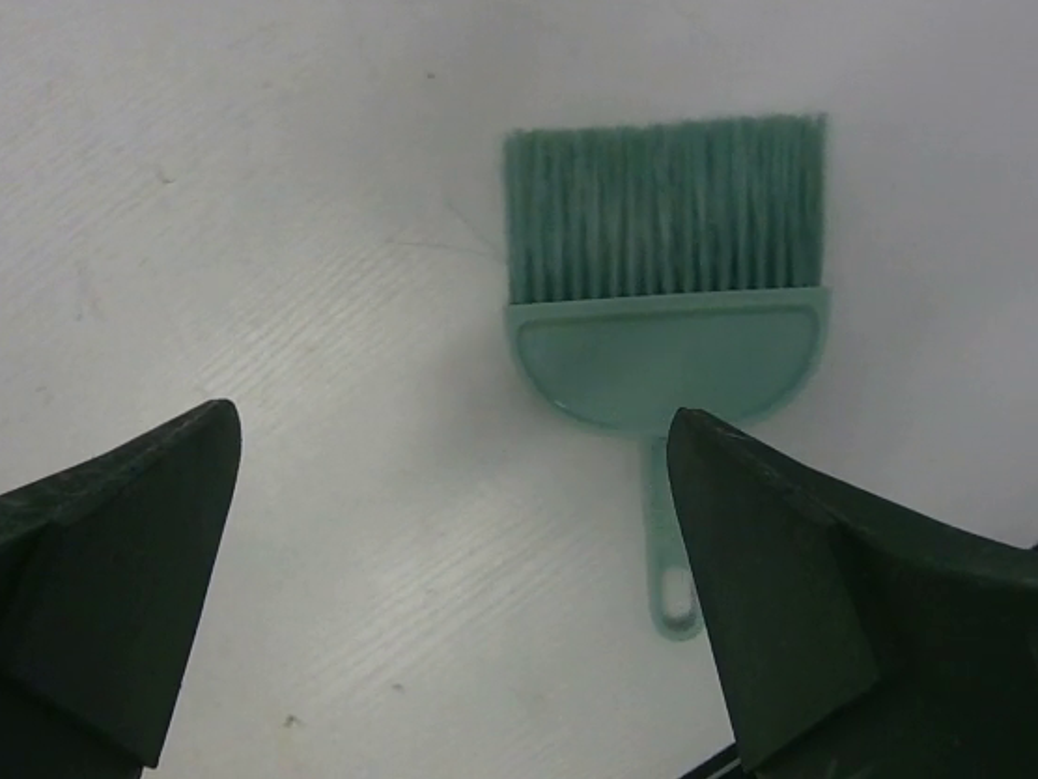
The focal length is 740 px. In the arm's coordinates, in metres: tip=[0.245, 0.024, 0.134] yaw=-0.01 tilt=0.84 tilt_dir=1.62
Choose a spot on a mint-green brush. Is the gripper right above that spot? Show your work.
Mint-green brush: at (669, 243)
Where the gripper would land: (482, 369)
Offset right in the picture ≈ 0.070 m
Offset up in the picture ≈ 0.048 m
Picture right, in the arm's axes = (cos(yaw), sin(yaw)) = (cos(-0.01), sin(-0.01)) = (1.000, -0.010)
Picture up, in the arm's axes = (-sin(yaw), cos(yaw)) = (0.010, 1.000)
Move = offset right × picture right + offset up × picture up = 0.070 × (1.000, -0.010) + 0.048 × (0.010, 1.000) = (0.070, 0.047) m
Goal = tip + move = (0.245, 0.024) + (0.070, 0.047) = (0.315, 0.071) m
Distance to move = √(0.070² + 0.047²) = 0.084 m
Lined up (within 0.02 m)? 0.084 ≥ 0.02, so no
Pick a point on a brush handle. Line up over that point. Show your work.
Brush handle: at (678, 617)
Where the gripper would land: (482, 369)
Offset right in the picture ≈ 0.077 m
Offset up in the picture ≈ -0.096 m
Picture right, in the arm's axes = (cos(yaw), sin(yaw)) = (cos(-0.01), sin(-0.01)) = (1.000, -0.010)
Picture up, in the arm's axes = (-sin(yaw), cos(yaw)) = (0.010, 1.000)
Move = offset right × picture right + offset up × picture up = 0.077 × (1.000, -0.010) + (-0.096) × (0.010, 1.000) = (0.076, -0.097) m
Goal = tip + move = (0.245, 0.024) + (0.076, -0.097) = (0.321, -0.073) m
Distance to move = √(0.076² + (-0.097)²) = 0.123 m
Lined up before moving (within 0.02 m)? 0.123 ≥ 0.02, so no
